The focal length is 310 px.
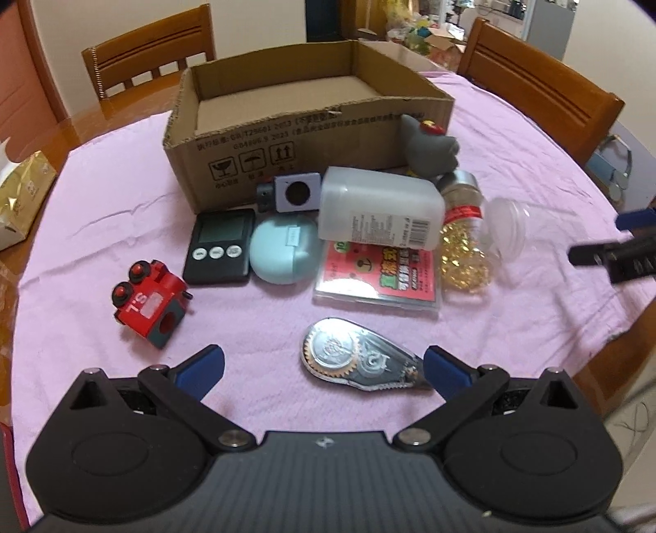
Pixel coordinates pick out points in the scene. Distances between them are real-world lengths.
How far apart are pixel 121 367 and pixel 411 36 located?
12.401 feet

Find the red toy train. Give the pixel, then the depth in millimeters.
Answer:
(150, 304), 175 millimeters

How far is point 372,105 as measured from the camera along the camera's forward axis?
213mm

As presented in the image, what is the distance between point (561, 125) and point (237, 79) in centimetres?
55.2

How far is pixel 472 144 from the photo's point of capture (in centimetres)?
31.9

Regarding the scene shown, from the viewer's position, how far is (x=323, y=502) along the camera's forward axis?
42 mm

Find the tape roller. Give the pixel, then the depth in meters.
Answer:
(361, 361), 0.175 meters

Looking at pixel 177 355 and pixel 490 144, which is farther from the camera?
pixel 490 144

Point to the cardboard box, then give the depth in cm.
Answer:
[312,135], 22.3 cm

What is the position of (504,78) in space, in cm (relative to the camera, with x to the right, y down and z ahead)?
(37.8, -41.5, 46.1)

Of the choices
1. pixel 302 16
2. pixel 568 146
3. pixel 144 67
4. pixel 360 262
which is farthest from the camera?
pixel 302 16

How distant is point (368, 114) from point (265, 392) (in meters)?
0.22

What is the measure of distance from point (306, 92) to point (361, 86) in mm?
80

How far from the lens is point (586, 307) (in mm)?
200

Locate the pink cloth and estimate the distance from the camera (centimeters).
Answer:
(103, 213), 25.9 centimeters

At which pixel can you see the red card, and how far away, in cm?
(381, 273), 20.9 cm

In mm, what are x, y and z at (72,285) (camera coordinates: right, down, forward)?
(-233, 9, 212)

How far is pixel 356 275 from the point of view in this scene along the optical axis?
20.8cm

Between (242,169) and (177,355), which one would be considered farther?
(242,169)

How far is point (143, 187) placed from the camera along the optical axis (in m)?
0.28

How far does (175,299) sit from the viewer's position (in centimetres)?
18.5

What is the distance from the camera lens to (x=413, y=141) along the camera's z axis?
223 mm
